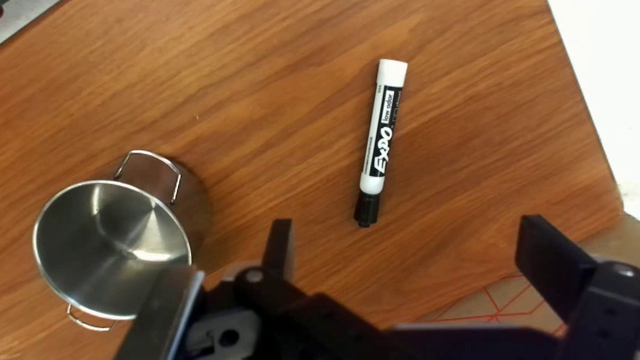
What's the range from the camera to the point at (398, 230)? Answer: ~32.6 cm
Is there a marker in view? Answer: yes
Is the point at (428, 1) farther from the camera than the point at (465, 284)? Answer: no
At which pixel can you see the table, and how far away, in centimeters? It may not be in the frame, in which case answer NOT_FOUND. Answer: (256, 92), 29.1 cm
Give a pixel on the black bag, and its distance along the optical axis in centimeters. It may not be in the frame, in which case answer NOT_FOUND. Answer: NOT_FOUND
